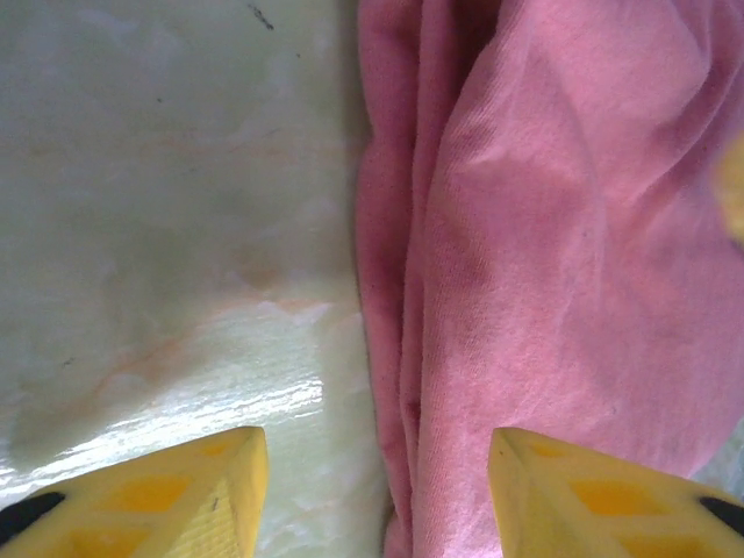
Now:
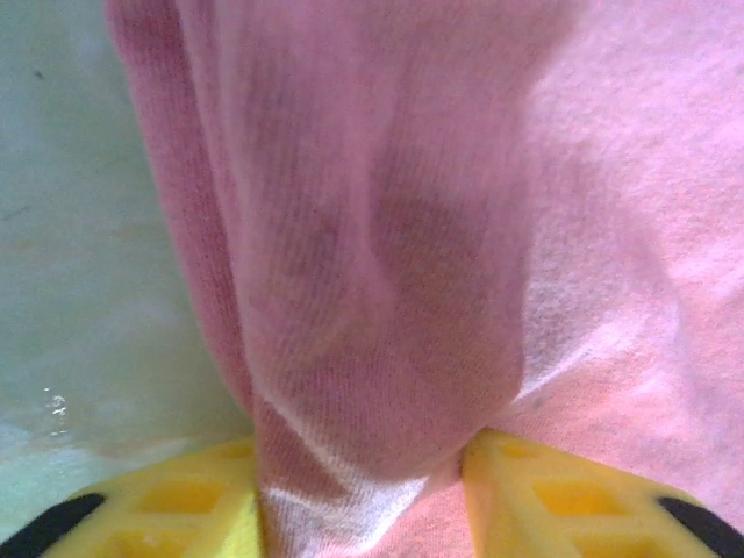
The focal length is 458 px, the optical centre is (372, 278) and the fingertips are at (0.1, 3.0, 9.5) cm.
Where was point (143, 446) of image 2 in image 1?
[306, 306]
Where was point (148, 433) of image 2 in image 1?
[310, 296]
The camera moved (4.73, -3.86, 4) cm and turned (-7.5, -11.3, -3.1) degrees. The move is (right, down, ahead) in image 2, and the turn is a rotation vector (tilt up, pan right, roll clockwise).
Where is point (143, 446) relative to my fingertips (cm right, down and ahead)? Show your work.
In image 1: (306, 306)
Lens distortion: small
Corrected for the turn = (306, 306) rotated by (7.5, 11.3, 3.1) degrees = (397, 245)
Parallax in x = 397 - 143 = 254 px
Pixels from centre = 397 - 372 = 25 px
Depth = (focal length * move right - pixels from centre * move ahead) / parallax = (458 * 4.73 - 25 * 4) / 254 = (2166.34 - 100) / 254 = 2066.34 / 254 = 8.1 cm
Right of the camera = (x - centre x) * depth / focal length = (143 - 372) * 8.1 / 458 = -4.0 cm
Down from the camera = (y - centre y) * depth / focal length = (446 - 278) * 8.1 / 458 = 3.0 cm
Offset = (right, down, depth) - fingertips = (-4.0, 3.0, 8.1) - (0.1, 3.0, 9.5) = (-4.1, 0.0, -1.4) cm
Would the fingertips close on that exact spot? maybe
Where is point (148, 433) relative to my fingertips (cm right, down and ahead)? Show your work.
In image 1: (310, 296)
Lens distortion: small
Corrected for the turn = (310, 296) rotated by (7.5, 11.3, 3.1) degrees = (402, 235)
Parallax in x = 402 - 148 = 254 px
Pixels from centre = 402 - 372 = 30 px
Depth = (focal length * move right - pixels from centre * move ahead) / parallax = (458 * 4.73 - 30 * 4) / 254 = (2166.34 - 120) / 254 = 2046.34 / 254 = 8.1 cm
Right of the camera = (x - centre x) * depth / focal length = (148 - 372) * 8.1 / 458 = -4.0 cm
Down from the camera = (y - centre y) * depth / focal length = (433 - 278) * 8.1 / 458 = 2.7 cm
Offset = (right, down, depth) - fingertips = (-4.0, 2.7, 8.1) - (0.1, 3.0, 9.5) = (-4.1, -0.3, -1.4) cm
Would the fingertips close on that exact spot? maybe
